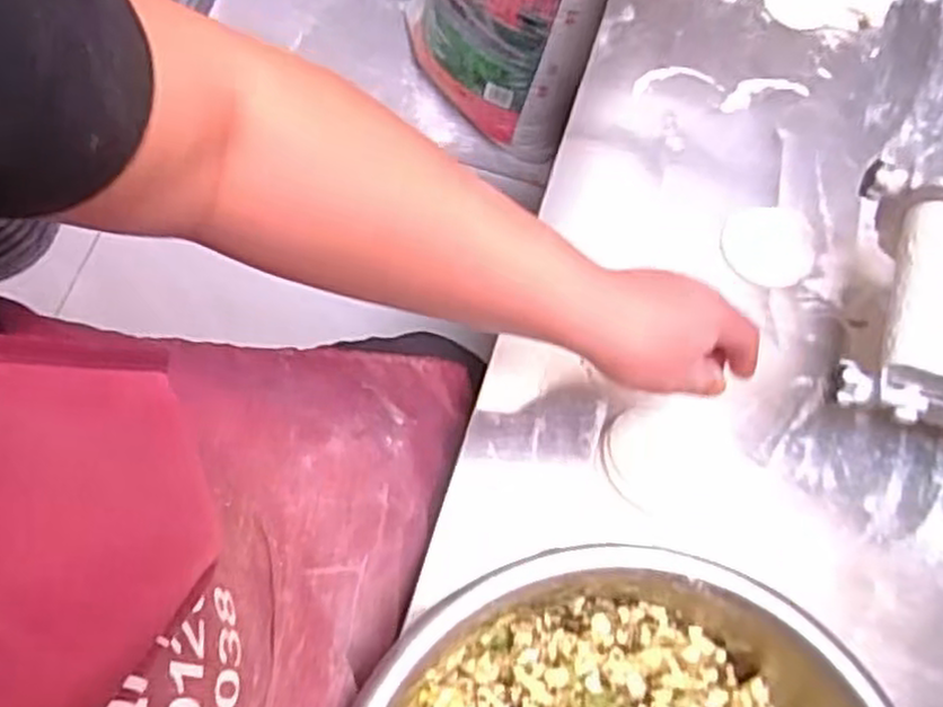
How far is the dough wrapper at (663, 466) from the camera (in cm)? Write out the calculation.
Opposite edges: (654, 404), (654, 514)
Actual span ≈ 8.0 cm
Span in the image = 514 - 404 = 110 px
Focal length ≈ 820 px
Distance from the camera = focal length × actual span / span in the image = 820 × 8.0 / 110 = 59.6 cm
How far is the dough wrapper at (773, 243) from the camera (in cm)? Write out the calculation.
Opposite edges: (719, 246), (814, 246)
Actual span ≈ 7.6 cm
Span in the image = 814 - 719 = 95 px
Distance from the camera = focal length × actual span / span in the image = 820 × 7.6 / 95 = 65.6 cm
